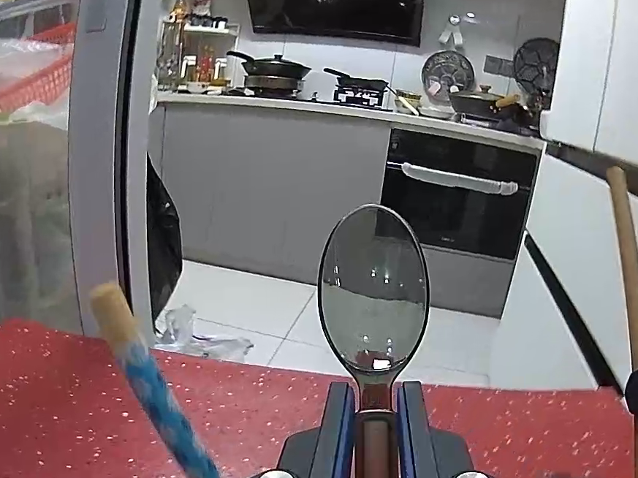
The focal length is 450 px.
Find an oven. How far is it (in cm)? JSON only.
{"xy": [463, 194], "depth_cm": 175.3}
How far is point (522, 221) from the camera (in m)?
1.765
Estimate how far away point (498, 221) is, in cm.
177.4
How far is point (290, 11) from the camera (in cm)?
196.9
